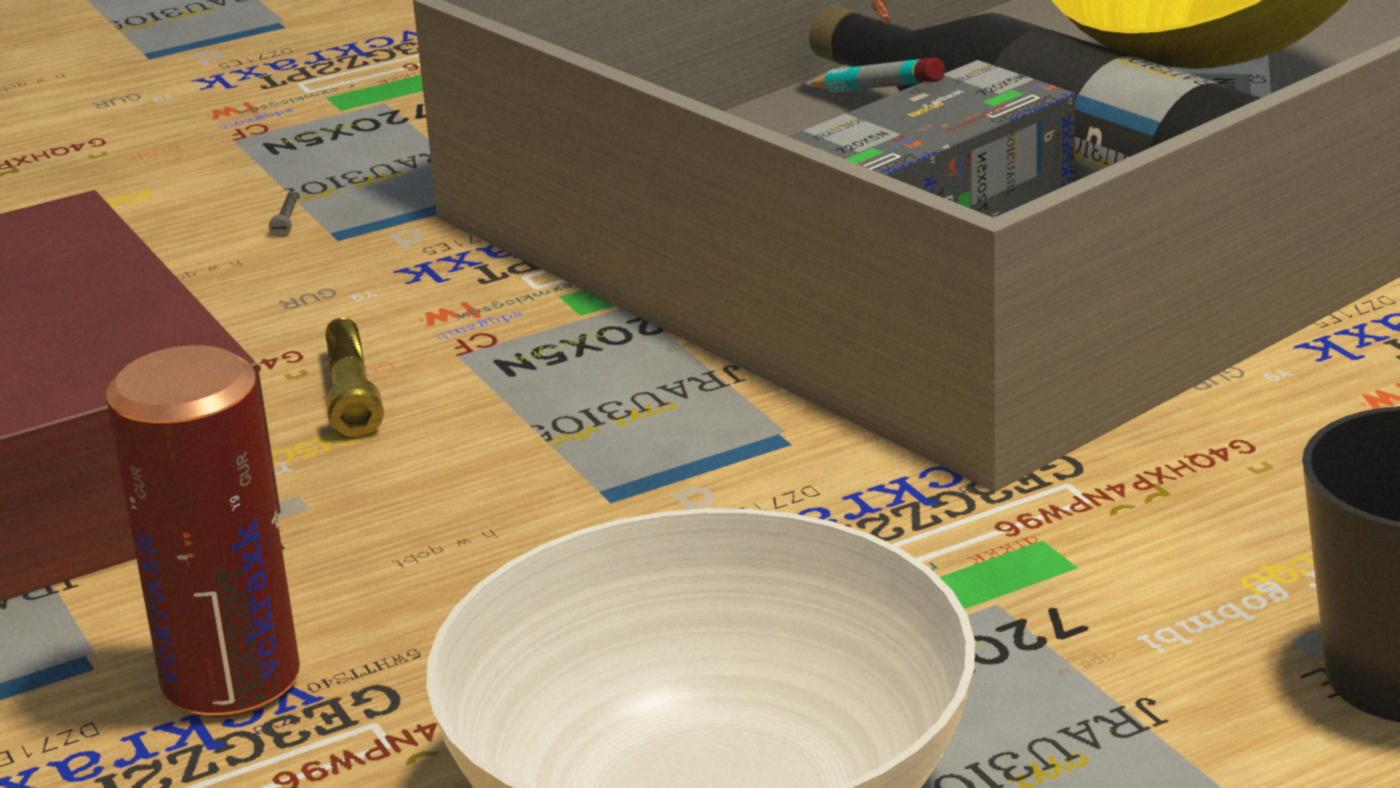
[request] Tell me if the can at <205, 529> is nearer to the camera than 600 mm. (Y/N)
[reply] N
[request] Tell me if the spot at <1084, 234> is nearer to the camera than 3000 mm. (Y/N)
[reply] Y
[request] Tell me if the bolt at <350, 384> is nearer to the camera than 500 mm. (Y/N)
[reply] N
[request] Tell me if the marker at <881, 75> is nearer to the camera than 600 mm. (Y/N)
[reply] N
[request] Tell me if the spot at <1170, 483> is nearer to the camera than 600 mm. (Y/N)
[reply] N
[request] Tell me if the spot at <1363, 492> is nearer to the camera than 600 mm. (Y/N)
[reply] N
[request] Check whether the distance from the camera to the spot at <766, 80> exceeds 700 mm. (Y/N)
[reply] Y
